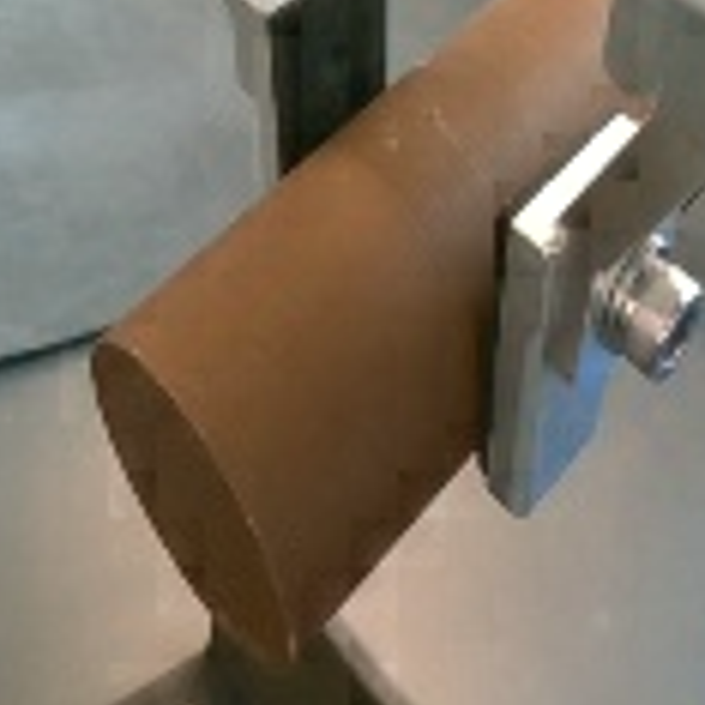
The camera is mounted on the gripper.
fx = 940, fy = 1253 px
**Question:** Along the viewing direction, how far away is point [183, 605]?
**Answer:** 33.8 cm

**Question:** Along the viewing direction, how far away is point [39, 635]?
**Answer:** 31.4 cm

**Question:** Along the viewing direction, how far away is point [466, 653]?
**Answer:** 35.6 cm

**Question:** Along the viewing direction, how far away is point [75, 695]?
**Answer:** 30.1 cm

